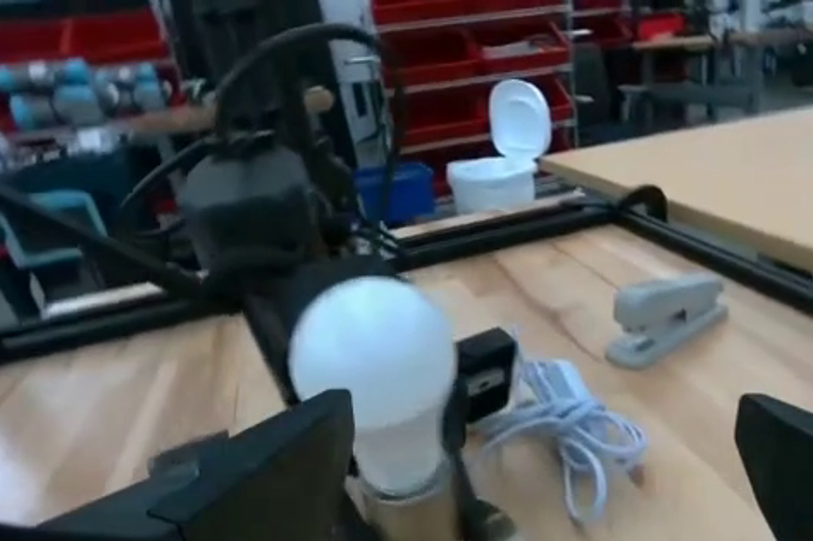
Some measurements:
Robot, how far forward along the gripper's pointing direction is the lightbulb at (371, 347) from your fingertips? 6.6 cm more.
